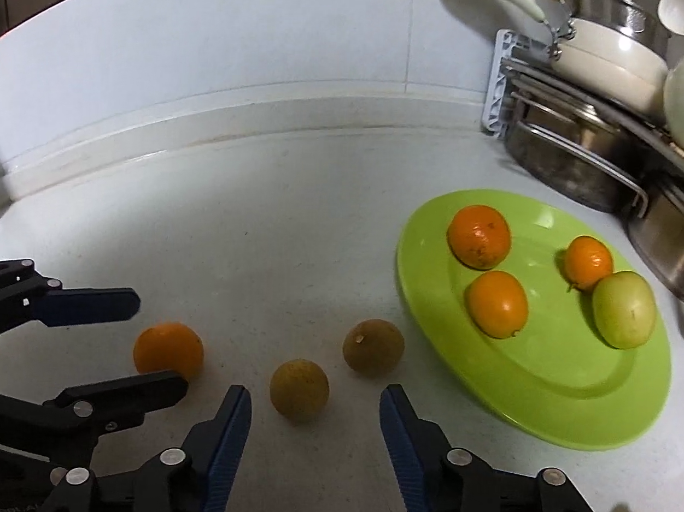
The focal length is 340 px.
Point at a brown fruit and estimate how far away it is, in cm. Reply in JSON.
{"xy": [372, 349], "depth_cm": 14.8}
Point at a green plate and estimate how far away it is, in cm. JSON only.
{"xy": [573, 390], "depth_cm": 14.1}
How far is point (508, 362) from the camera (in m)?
0.152
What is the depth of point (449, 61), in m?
0.342
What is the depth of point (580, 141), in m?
0.242
